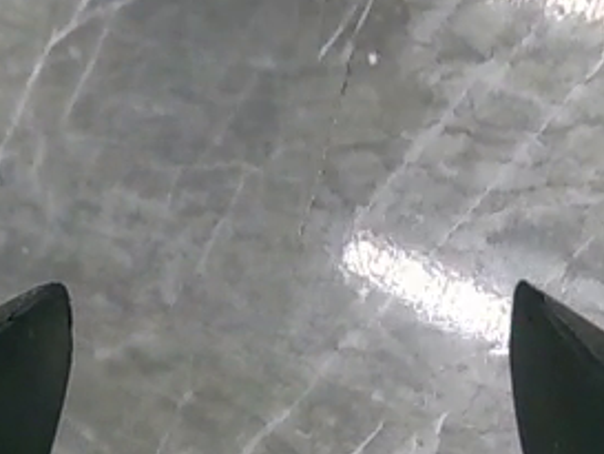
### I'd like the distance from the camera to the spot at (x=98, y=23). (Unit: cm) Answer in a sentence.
It's roughly 38.9 cm from the lens.

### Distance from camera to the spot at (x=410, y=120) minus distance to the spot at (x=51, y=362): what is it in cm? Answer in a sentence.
The gap is 16.2 cm.

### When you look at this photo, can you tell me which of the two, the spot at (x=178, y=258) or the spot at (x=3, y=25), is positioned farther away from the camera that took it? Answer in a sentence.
It would be the spot at (x=3, y=25).

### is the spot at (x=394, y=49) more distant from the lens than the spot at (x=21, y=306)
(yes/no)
yes

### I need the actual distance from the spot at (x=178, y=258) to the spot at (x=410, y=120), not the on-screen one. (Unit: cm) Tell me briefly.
Straight line: 12.1 cm.

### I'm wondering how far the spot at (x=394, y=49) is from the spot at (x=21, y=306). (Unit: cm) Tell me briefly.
Somewhere around 20.3 cm.

